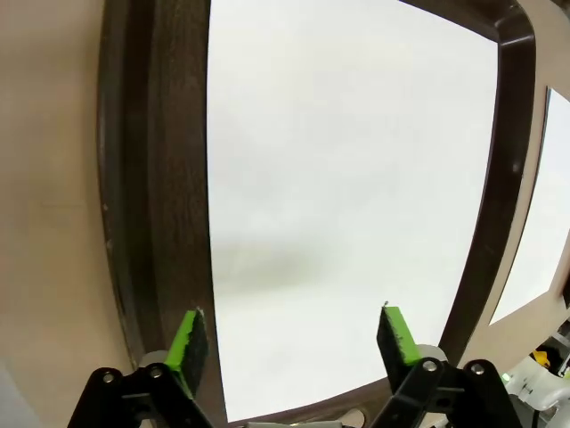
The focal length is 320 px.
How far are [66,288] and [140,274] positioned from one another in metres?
0.04

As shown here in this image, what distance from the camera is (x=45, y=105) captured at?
10.7 cm

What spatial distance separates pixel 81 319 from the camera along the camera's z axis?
5.81 inches

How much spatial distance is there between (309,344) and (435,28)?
0.23m

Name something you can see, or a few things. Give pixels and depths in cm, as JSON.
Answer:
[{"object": "sheet", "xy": [348, 178], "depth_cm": 17.9}]

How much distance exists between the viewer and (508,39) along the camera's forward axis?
0.18 m

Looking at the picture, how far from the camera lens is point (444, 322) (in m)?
0.28

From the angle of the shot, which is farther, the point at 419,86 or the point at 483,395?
the point at 419,86

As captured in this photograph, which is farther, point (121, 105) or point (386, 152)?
point (386, 152)

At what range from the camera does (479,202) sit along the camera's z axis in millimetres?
237

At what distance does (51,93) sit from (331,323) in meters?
0.22

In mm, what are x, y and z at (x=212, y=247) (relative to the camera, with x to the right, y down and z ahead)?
(-40, 10, 162)

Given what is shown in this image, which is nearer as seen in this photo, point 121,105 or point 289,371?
point 121,105

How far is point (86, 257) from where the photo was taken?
0.455 feet

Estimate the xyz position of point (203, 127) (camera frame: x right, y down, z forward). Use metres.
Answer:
(-0.040, -0.046, 0.139)

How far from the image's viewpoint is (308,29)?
13.8 cm

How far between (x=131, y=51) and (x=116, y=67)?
0.01 m

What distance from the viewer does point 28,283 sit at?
5.07 inches
